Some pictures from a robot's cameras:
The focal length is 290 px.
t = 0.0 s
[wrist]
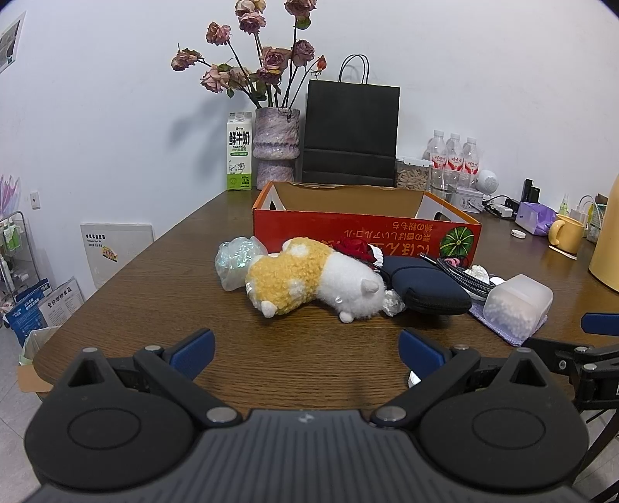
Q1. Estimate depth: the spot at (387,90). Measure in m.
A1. 0.67 metres

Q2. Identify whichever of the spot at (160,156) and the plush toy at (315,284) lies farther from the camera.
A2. the spot at (160,156)

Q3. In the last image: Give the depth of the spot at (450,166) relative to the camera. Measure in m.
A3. 0.80 metres

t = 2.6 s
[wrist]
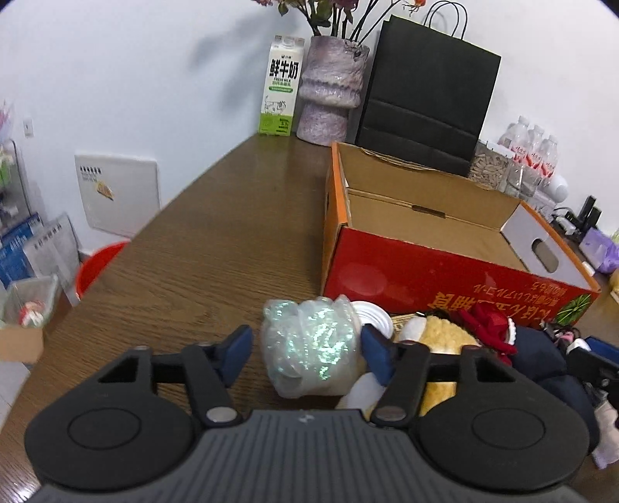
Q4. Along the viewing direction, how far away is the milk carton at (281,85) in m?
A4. 0.53 metres

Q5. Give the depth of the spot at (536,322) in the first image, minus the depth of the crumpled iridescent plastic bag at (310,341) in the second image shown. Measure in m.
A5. 0.09 metres

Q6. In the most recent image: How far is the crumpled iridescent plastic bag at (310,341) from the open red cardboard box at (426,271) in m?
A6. 0.10 metres

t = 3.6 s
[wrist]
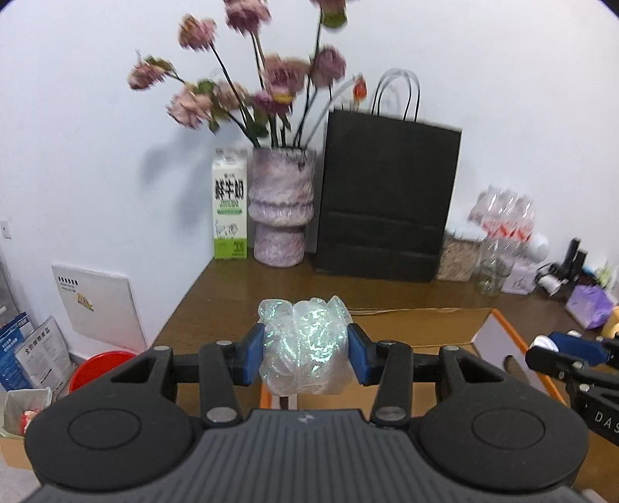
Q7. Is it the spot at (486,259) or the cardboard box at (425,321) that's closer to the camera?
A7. the cardboard box at (425,321)

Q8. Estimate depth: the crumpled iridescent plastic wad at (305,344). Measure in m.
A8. 0.14 metres

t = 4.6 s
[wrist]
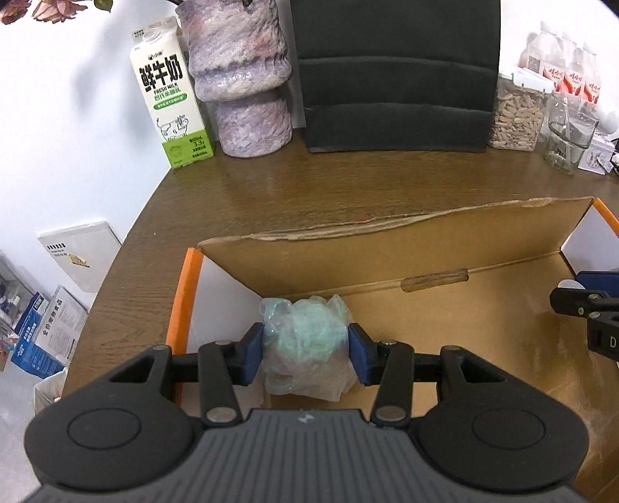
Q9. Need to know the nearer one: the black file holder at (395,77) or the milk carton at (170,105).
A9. the black file holder

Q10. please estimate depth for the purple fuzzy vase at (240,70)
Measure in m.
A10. 0.28 metres

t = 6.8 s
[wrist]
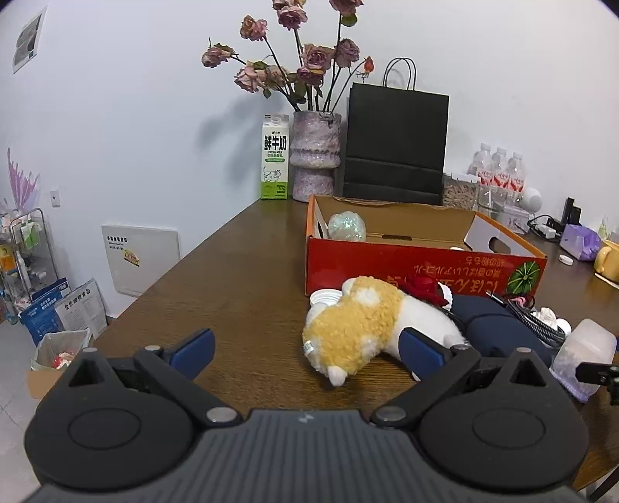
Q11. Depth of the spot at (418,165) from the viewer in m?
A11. 0.67 metres

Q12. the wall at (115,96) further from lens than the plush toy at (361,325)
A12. yes

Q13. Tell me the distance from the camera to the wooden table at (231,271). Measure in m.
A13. 0.39 metres

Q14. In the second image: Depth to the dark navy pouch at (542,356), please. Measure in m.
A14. 0.17 metres

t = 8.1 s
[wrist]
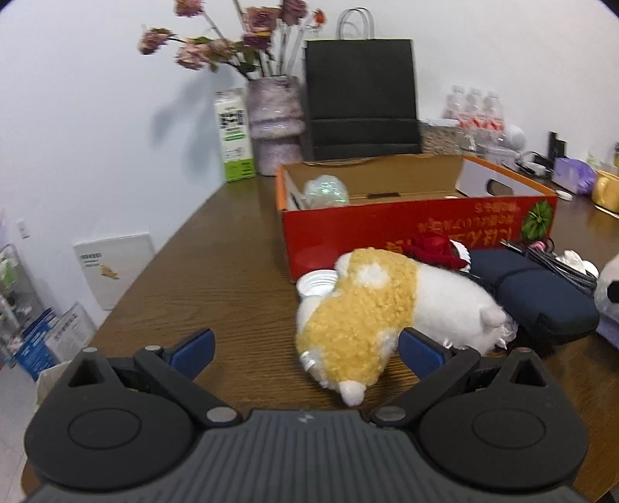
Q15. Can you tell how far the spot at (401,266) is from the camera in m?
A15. 0.18 metres

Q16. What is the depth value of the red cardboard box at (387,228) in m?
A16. 0.25 metres

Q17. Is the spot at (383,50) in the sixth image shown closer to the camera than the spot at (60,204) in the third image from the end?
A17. yes

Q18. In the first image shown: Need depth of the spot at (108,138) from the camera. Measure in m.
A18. 0.86 metres

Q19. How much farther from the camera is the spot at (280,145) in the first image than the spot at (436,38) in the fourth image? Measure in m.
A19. 0.51 metres

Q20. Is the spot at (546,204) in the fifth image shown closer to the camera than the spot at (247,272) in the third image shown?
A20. no

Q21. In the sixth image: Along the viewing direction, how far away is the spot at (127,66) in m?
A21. 0.61 metres

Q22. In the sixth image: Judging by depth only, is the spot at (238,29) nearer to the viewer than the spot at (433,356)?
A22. no

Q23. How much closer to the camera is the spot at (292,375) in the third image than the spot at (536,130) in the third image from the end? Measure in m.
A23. 0.17 metres

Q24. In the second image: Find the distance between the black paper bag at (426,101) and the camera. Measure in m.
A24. 0.50 metres

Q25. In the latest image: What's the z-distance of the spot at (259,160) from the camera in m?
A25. 0.69 metres

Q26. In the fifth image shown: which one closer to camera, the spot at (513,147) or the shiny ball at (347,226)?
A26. the shiny ball at (347,226)

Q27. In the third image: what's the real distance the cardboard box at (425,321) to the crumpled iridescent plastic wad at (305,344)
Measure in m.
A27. 0.31 metres

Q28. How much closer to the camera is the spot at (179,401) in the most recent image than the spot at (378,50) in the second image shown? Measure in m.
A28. 0.40 metres

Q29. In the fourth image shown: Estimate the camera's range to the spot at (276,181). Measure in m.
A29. 0.34 metres

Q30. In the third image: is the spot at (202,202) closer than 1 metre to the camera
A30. yes

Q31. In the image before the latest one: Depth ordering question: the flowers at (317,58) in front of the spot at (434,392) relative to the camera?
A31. no

